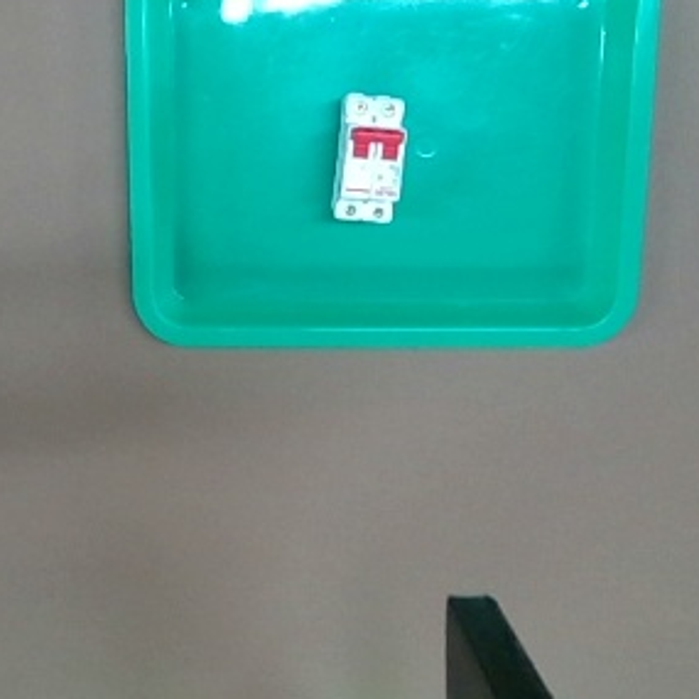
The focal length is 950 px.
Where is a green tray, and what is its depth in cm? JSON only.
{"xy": [513, 45], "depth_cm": 61.5}
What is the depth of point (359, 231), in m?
0.644
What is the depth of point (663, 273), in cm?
64.0
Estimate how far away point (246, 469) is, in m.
0.680
